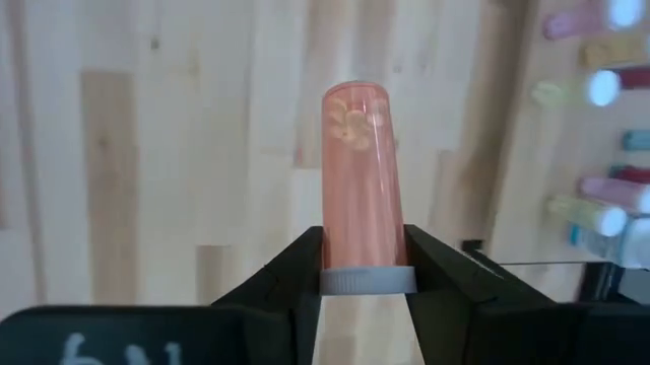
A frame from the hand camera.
hey, in this photo is the pink vial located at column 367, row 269 on the left or right side of the white cap located at column 603, row 81? Return JSON. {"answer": "left"}
Is the white cap located at column 603, row 81 a place that the pink vial reaches by moving closer to the camera or farther from the camera? Return JSON. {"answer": "farther"}
Along the camera's depth axis, is the bottle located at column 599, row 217 closer or farther than the pink vial? Return JSON. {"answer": "farther"}
Does the bottle measure less than 1.7 inches in width? Return JSON. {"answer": true}
Horizontal direction for moving the pink vial to the bottle? (left/right)
Return JSON. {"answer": "right"}
Please say whether the pink vial is too wide for gripper fingers that open to 0.4 inches. Return JSON. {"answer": true}
